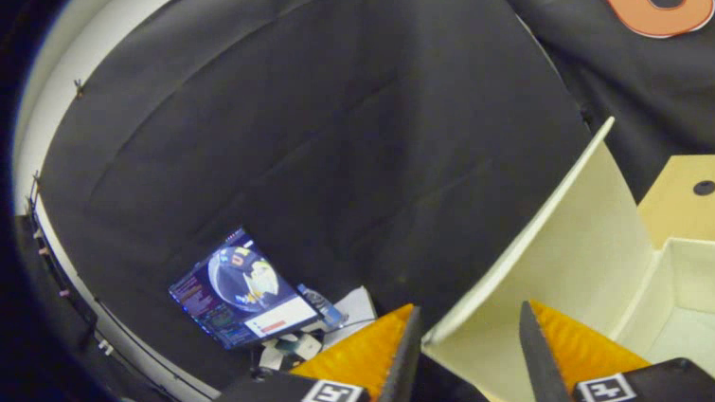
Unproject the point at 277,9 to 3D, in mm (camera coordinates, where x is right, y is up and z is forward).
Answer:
(-321, 655, 785)

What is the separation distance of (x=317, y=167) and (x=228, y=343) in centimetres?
77.5

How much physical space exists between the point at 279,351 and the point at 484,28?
133.1cm

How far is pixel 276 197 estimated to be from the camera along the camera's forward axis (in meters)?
0.966

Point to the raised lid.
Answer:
(554,264)

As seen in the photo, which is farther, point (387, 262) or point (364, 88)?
point (387, 262)

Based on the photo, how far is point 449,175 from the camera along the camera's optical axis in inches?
35.53

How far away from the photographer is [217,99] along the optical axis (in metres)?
0.870

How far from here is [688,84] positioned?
0.354m

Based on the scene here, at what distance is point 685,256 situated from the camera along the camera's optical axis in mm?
200

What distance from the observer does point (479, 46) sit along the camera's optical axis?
0.766m

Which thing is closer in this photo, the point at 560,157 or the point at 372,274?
the point at 560,157

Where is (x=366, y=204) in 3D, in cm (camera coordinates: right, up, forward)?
(2.6, -1.2, 98.3)

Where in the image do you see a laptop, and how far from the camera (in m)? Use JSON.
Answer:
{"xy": [241, 292], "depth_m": 0.834}

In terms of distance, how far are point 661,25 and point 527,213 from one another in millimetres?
767

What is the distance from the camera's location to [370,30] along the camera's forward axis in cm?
80.2

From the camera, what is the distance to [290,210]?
3.218 ft

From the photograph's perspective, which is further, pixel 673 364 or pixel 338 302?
pixel 338 302

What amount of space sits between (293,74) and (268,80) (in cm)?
7.9
